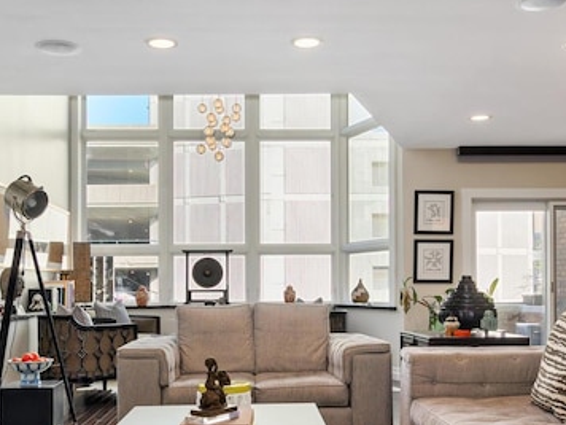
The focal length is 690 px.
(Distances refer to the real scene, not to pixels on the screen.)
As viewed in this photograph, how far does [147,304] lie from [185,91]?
398 cm

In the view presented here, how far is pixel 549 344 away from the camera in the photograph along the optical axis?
3.04 m

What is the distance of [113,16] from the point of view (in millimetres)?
3462

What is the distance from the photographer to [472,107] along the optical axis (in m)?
5.32

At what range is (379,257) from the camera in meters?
7.73

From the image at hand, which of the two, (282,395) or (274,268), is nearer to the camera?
(282,395)

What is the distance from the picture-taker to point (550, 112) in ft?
18.1

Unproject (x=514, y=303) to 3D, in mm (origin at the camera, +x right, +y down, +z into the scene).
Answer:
(2319, 914, 6938)

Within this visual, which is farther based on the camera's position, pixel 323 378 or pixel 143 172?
pixel 143 172

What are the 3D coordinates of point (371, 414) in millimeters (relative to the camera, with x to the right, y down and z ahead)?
(515, 1178, 3961)

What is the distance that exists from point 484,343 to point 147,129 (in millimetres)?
5575

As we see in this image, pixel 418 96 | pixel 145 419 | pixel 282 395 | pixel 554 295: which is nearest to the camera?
pixel 145 419

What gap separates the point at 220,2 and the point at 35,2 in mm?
859

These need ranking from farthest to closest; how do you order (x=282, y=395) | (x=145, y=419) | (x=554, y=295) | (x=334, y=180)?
(x=334, y=180), (x=554, y=295), (x=282, y=395), (x=145, y=419)

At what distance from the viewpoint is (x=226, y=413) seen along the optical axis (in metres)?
2.54

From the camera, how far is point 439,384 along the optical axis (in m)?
3.31

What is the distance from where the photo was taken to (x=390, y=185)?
7.27 m

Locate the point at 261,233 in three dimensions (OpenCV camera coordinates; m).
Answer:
(-0.27, 0.26, 8.61)

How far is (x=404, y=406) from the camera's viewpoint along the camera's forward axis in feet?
11.4

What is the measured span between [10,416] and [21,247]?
121 cm

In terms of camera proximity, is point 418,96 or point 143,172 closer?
point 418,96

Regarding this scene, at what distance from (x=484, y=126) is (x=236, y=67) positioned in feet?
8.66

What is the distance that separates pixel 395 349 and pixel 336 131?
9.66 ft
